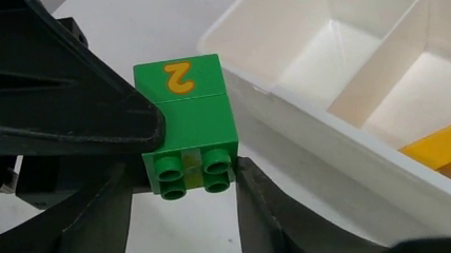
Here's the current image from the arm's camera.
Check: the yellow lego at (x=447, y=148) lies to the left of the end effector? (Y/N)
N
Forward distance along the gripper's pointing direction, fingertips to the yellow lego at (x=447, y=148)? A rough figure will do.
0.06 m
